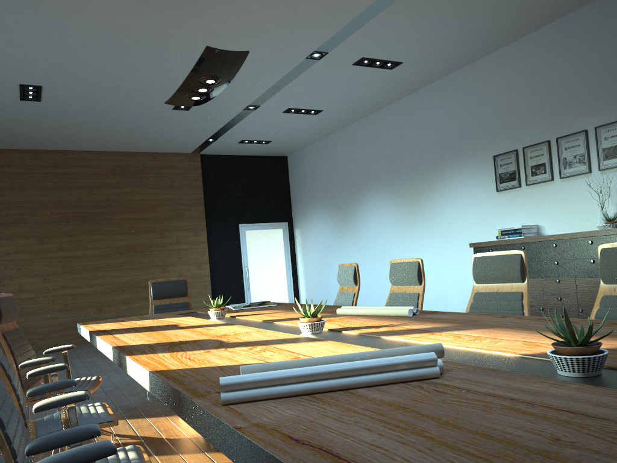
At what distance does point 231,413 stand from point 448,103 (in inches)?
289

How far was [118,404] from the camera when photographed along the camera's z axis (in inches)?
194

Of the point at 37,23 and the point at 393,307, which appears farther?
the point at 37,23

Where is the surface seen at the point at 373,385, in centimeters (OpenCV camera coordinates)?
(18, 35, 145)

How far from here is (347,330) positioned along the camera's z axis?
2686 millimetres

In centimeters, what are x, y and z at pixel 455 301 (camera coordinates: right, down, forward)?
(219, 68, 795)

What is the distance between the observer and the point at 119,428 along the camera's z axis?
415 centimetres

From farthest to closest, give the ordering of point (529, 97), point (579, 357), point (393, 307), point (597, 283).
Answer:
point (529, 97) → point (597, 283) → point (393, 307) → point (579, 357)

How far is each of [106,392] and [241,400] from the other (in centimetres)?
470

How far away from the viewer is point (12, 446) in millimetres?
1706

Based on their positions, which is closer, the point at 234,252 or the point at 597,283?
the point at 597,283

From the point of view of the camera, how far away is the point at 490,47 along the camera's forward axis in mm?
6860

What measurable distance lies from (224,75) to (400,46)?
3.50 meters

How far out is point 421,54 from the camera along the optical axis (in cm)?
688

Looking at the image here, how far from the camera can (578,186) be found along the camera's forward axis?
6.07 m

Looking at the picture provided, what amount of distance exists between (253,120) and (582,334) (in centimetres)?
844

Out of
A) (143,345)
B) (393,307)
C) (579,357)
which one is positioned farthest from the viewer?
(393,307)

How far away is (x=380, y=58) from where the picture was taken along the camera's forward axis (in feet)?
22.7

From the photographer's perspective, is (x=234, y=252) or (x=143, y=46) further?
(x=234, y=252)

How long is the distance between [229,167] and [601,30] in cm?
784

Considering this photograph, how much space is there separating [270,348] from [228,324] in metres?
1.26

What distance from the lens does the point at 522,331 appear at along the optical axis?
85.6 inches

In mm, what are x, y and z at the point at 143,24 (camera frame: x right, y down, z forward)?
(-1680, -2353, 5422)
